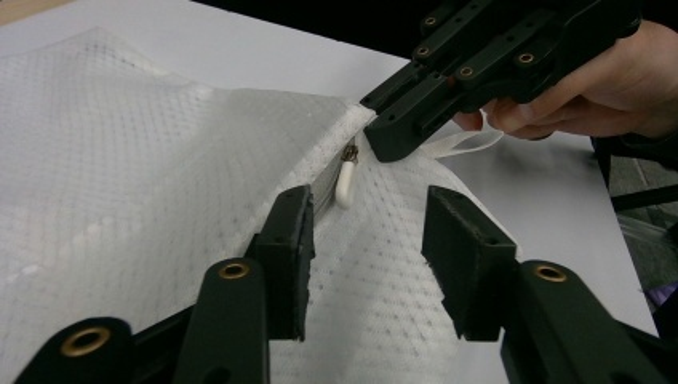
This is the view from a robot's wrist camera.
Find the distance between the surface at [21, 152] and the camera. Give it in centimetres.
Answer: About 19.9 cm
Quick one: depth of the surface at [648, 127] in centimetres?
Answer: About 20.5 cm
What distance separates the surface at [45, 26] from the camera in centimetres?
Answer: About 29.9 cm
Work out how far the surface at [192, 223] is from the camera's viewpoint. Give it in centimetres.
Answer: About 17.0 cm
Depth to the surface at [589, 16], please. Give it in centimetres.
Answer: About 13.5 cm
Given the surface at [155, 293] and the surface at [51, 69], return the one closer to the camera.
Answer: The surface at [155, 293]
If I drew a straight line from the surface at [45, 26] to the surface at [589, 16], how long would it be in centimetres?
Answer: About 39.6 cm
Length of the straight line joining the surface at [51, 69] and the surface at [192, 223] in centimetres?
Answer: About 19.6 cm
